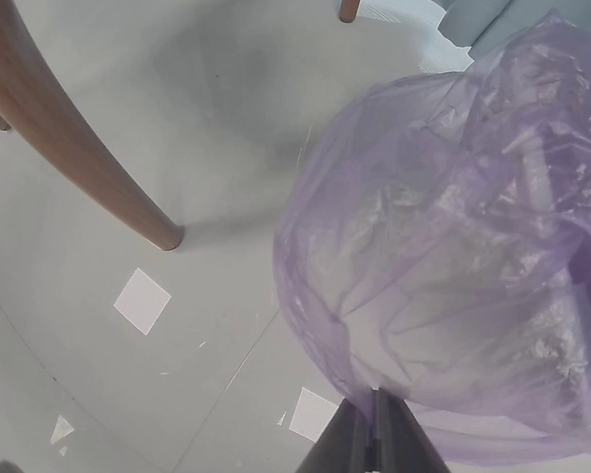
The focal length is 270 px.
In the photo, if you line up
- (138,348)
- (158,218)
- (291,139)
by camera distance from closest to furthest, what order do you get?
(158,218), (138,348), (291,139)

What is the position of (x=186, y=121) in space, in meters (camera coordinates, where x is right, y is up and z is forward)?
(-0.138, 0.139, 0.317)

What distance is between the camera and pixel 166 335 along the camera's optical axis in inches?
10.34

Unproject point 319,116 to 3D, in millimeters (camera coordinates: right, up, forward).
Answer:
(26, 154, 329)

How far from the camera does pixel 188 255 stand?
282 mm

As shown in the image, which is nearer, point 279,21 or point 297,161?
point 297,161

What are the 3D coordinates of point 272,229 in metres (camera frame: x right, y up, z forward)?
(-0.025, 0.008, 0.293)

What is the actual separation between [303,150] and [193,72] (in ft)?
0.631

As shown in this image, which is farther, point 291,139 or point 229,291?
point 291,139

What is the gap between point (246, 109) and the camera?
32.5 cm

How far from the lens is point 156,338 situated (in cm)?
26.1

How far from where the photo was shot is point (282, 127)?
32.2 centimetres

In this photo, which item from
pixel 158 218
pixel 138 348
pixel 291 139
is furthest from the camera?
pixel 291 139

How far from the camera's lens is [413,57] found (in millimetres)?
372

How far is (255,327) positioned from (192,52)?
1.232ft

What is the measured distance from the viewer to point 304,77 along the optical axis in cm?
34.2

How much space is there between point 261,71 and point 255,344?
13.40 inches

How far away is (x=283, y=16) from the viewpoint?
0.369 metres

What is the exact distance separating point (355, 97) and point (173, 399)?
0.426m

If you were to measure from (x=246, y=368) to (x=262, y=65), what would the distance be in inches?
14.82

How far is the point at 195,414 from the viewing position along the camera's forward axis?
0.803 ft

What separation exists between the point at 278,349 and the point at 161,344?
12.3 cm

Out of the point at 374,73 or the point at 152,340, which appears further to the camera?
the point at 374,73
